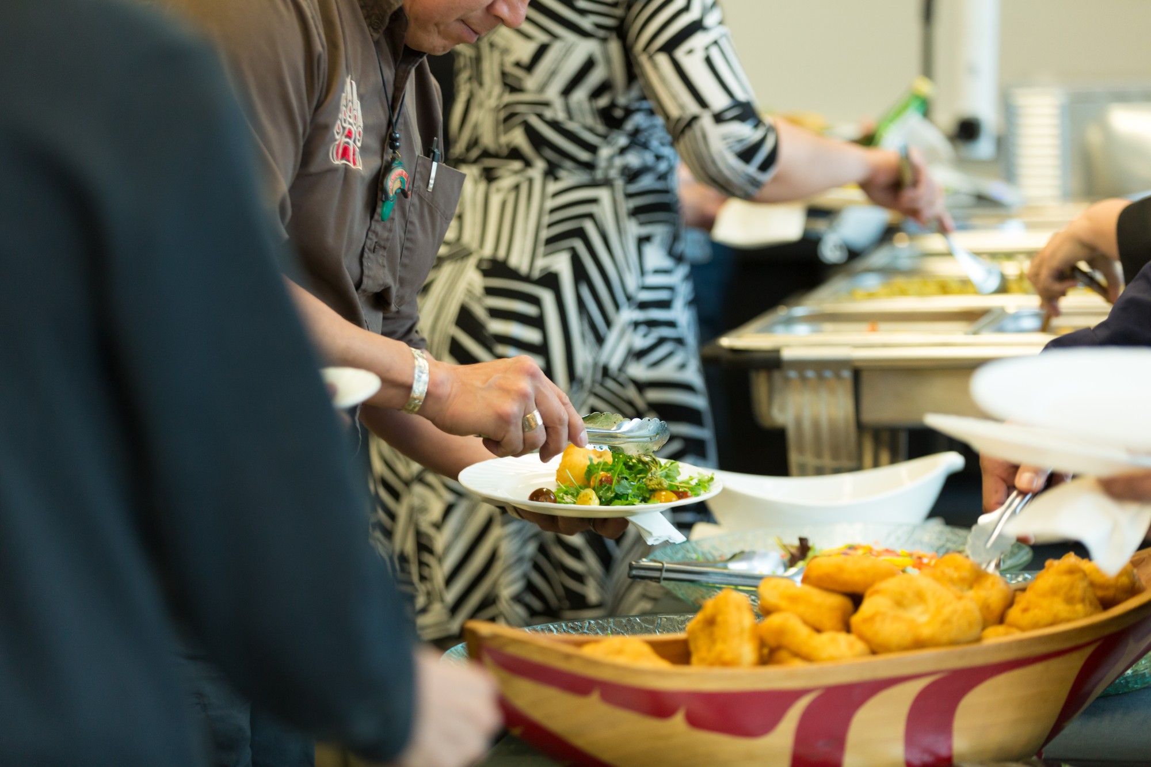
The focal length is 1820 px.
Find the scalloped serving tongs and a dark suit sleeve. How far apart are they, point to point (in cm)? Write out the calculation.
Scalloped serving tongs: at (626, 433), depth ≈ 190.8 cm
Dark suit sleeve: at (240, 430), depth ≈ 113.3 cm
Gap across the image ≈ 26.3 cm
Depth gap = 190.8 − 113.3 = 77.5 cm
Straight-line distance = √(gap across the image² + depth gap²) = √(26.3² + 77.5²) = 81.8 cm
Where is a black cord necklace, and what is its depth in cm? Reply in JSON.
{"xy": [395, 161], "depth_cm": 189.4}
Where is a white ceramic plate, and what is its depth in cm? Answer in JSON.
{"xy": [542, 474], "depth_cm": 194.8}
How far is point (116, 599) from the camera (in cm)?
117.6
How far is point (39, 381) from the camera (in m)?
1.143
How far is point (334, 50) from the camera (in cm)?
176.1
